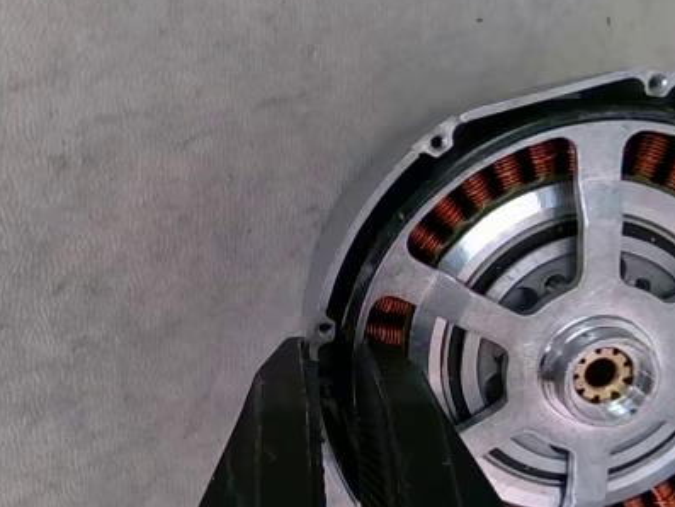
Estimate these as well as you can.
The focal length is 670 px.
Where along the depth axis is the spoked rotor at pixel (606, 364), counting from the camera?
4.1 in.
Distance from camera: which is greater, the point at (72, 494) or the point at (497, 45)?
The point at (497, 45).
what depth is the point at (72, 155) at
4.3 in.
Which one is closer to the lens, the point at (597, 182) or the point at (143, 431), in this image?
The point at (597, 182).
